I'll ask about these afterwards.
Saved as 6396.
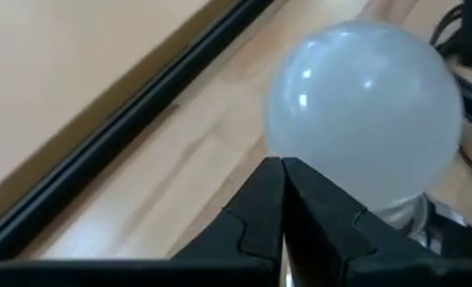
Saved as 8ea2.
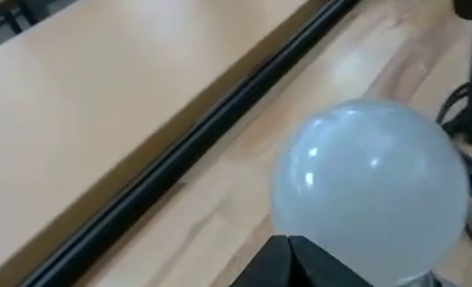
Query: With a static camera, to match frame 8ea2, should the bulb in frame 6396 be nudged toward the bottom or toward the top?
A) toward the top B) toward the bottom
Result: B)
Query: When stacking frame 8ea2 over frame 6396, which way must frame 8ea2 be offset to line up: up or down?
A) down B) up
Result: B)
